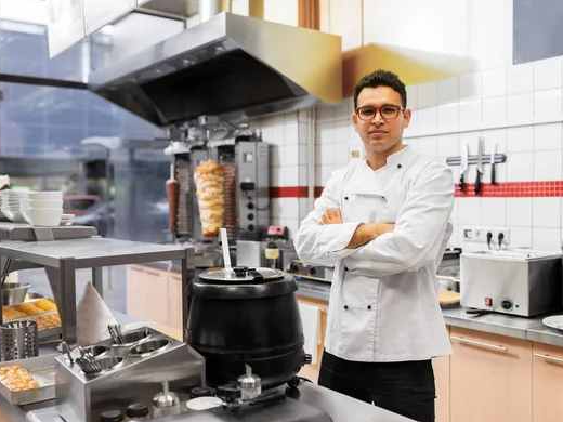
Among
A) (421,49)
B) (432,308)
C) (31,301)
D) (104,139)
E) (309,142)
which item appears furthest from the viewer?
(104,139)

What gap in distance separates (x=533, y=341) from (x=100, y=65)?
4903 mm

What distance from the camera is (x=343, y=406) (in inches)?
56.9

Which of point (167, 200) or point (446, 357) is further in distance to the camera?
point (167, 200)

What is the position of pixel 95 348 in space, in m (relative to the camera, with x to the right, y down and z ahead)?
(-0.48, 0.36, 1.50)

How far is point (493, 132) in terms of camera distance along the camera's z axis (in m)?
3.41

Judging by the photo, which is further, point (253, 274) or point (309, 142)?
point (309, 142)

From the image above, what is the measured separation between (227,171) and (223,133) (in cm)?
41

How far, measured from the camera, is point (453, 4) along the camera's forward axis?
3.67 m

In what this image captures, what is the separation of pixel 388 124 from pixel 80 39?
1737mm

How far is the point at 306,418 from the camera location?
126cm

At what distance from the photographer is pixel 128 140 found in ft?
19.5

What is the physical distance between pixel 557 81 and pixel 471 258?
3.52ft

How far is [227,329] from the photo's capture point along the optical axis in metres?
1.40

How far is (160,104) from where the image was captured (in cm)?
587

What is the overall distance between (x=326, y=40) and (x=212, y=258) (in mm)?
1908

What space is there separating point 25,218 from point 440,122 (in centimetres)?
257

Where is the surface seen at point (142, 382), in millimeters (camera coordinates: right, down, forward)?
(-330, 407, 1365)

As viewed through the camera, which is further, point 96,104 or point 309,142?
point 96,104

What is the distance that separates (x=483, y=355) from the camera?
271cm

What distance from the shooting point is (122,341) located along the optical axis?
5.07ft

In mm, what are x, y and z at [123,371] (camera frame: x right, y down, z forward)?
(-365, 373, 1335)

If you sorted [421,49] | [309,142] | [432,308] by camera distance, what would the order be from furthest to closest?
[309,142], [421,49], [432,308]
